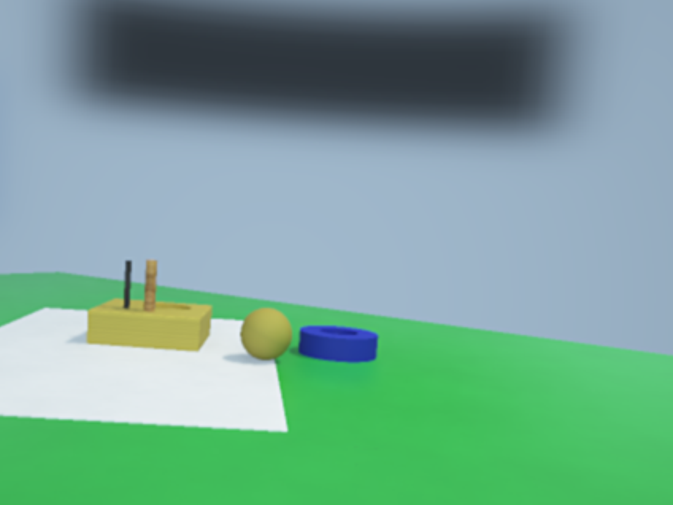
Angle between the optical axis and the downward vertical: 88°
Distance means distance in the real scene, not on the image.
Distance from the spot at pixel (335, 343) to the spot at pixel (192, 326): 11.3 centimeters
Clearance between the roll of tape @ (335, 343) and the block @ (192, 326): 7.9 centimeters
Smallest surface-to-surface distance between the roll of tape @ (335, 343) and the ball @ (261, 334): 2.5 centimeters
